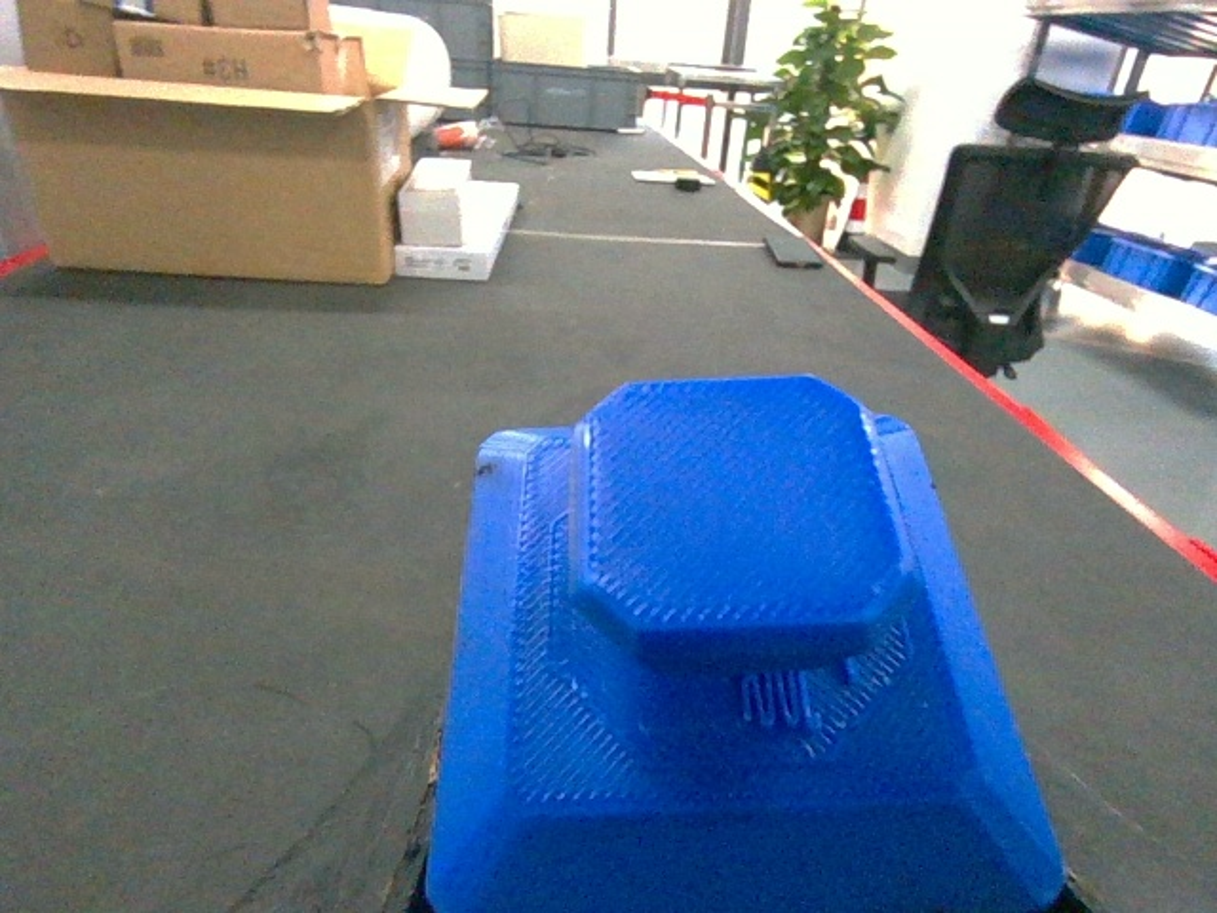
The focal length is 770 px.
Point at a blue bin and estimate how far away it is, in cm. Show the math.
Pixel: (725, 699)
Endpoints: (457, 644), (984, 644)
Size in pixels = 984 − 457 = 527 px
True size ≈ 4.6 cm
Depth = focal length × true size / size in pixels = 770 × 4.6 / 527 = 6.7 cm
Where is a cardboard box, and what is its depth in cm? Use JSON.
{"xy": [251, 58], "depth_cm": 97.3}
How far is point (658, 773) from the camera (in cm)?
6.2
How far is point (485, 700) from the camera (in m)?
0.065
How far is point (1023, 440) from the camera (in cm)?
84.4
